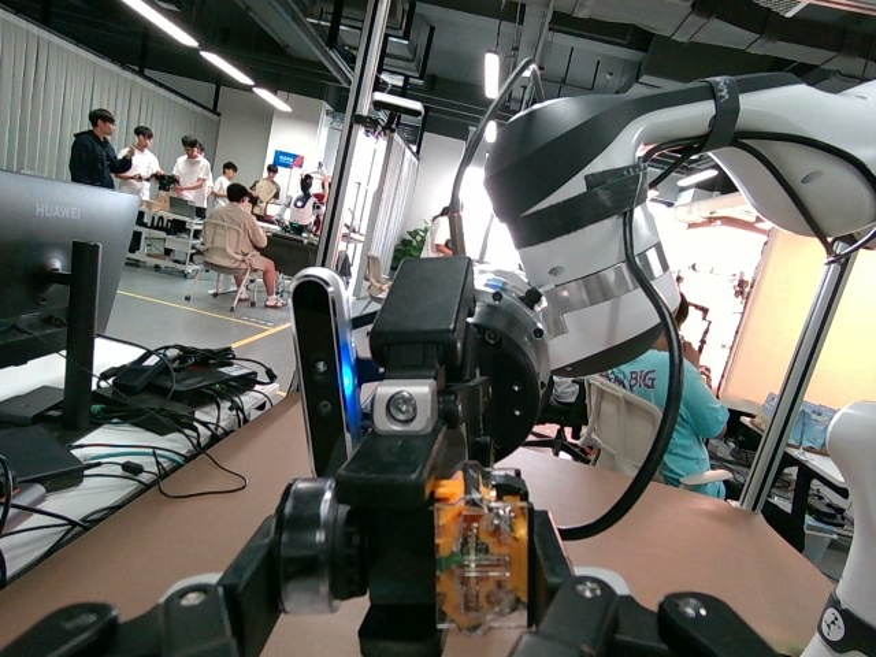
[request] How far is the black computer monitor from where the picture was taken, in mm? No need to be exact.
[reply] 929 mm
